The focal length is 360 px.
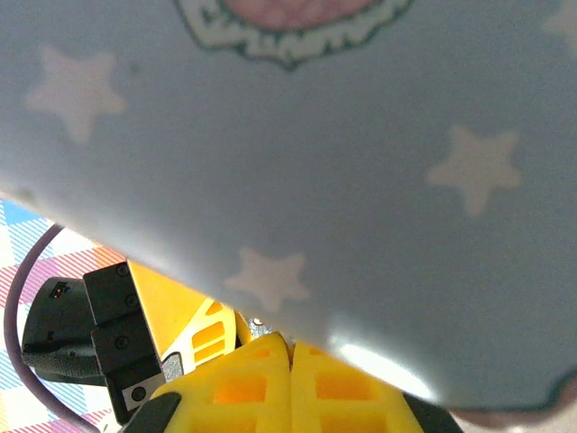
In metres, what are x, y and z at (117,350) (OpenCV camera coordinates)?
(-0.073, 0.058, 0.153)

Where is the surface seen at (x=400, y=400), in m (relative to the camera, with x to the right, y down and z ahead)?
(0.020, 0.031, 0.060)

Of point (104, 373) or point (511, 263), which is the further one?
point (104, 373)

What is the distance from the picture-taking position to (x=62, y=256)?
760mm

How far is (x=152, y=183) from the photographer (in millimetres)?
57

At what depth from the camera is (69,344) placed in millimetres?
208

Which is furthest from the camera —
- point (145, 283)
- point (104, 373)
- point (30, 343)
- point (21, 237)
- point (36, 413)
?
point (21, 237)

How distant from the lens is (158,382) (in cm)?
15.8

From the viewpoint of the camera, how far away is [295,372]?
70 mm

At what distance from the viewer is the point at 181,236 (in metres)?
0.061

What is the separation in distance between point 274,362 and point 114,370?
0.110 metres

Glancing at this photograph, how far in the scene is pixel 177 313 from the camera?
0.106 metres

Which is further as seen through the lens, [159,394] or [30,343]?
[30,343]

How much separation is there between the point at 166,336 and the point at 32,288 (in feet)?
2.469

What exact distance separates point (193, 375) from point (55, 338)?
0.608ft

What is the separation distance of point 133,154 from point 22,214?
0.901 metres

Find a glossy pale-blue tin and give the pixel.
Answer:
(361, 172)

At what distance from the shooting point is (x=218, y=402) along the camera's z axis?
6.6cm
